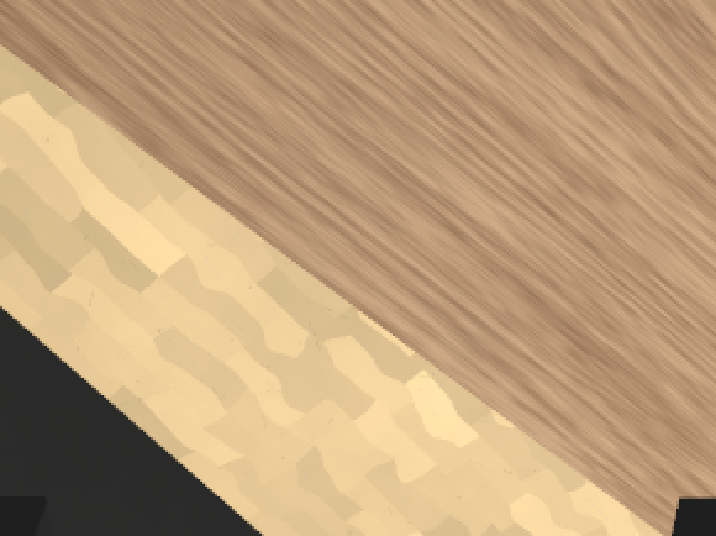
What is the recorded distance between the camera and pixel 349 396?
0.317m

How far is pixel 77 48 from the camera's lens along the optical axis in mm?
251

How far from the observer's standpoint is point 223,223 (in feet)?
0.926

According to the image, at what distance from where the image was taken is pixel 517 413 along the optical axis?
318 mm

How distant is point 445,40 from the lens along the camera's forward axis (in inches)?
9.83
